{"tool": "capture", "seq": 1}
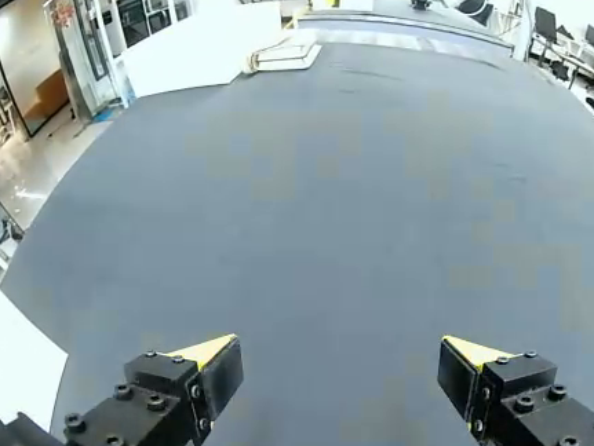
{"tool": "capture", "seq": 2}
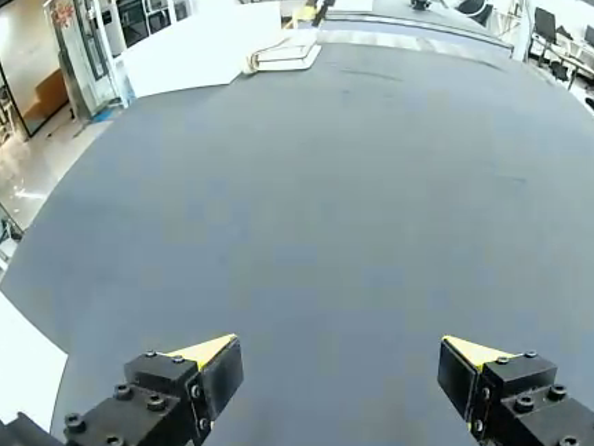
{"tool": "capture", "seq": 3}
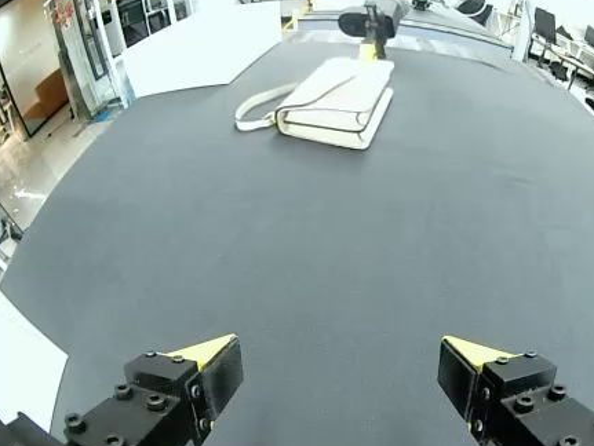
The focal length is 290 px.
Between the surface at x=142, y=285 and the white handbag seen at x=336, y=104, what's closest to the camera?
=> the surface at x=142, y=285
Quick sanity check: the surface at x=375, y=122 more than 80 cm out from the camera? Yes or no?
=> no
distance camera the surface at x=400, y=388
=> 19.3 cm
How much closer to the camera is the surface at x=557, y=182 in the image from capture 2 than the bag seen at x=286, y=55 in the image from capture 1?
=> 33.7 cm
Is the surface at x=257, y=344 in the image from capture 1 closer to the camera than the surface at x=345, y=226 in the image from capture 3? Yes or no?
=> yes
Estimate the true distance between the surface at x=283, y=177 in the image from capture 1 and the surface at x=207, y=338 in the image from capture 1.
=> 21.6 cm
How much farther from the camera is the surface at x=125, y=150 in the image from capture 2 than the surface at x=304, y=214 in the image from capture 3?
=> 16.4 cm
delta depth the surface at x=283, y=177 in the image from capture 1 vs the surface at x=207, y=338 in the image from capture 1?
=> 12.8 cm
